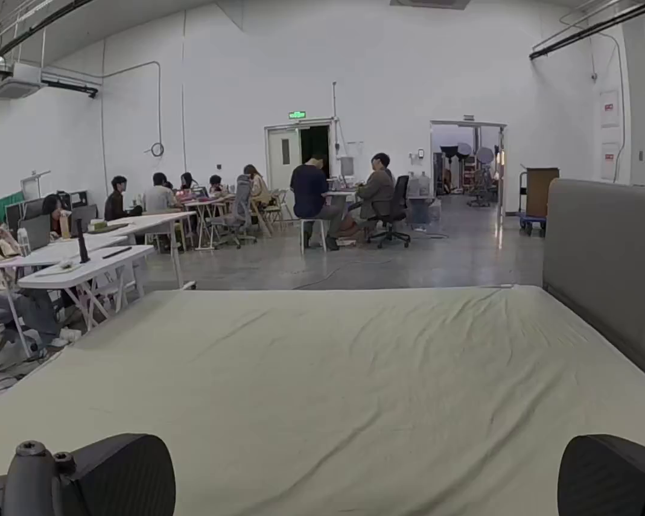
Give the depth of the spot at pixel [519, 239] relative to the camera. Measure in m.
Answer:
4.646 m
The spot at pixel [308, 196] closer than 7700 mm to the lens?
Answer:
Yes
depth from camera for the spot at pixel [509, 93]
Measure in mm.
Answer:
6049 mm
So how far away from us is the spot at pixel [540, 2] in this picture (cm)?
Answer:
527.1 cm
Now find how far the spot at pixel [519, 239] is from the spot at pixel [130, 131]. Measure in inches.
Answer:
339.7 in
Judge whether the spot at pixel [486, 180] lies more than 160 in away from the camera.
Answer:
Yes
